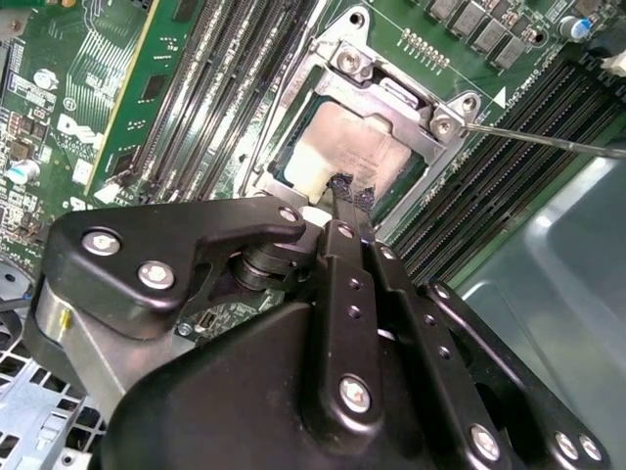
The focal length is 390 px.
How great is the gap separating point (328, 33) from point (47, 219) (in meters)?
0.158

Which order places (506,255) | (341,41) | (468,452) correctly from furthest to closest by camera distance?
1. (506,255)
2. (341,41)
3. (468,452)

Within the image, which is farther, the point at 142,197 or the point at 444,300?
the point at 142,197

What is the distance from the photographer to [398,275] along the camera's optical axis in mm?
115

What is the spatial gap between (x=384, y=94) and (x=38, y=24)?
0.433 ft

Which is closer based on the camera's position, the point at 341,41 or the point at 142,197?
the point at 341,41

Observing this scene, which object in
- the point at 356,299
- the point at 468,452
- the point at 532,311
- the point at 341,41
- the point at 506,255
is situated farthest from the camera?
the point at 506,255

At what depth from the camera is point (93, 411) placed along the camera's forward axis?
0.231 metres

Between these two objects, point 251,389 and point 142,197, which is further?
point 142,197

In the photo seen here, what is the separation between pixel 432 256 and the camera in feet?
0.638

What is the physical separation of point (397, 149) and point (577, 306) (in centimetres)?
9.2

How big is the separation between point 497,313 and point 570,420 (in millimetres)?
95

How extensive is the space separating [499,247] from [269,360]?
0.158 meters

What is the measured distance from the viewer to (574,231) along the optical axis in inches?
6.54

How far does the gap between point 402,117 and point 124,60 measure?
110 millimetres

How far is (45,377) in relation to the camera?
0.231m

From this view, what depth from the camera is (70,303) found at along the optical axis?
69 mm

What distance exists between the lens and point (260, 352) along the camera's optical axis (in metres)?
0.071

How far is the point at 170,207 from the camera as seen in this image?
0.296 feet

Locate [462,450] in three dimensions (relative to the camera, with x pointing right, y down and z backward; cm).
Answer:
(2.5, 3.5, -6.3)

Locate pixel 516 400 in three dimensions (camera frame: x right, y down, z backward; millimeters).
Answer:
(48, 40, -90)

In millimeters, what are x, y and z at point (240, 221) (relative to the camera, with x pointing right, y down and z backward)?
(-18, -3, -98)

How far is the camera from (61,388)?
0.758 feet
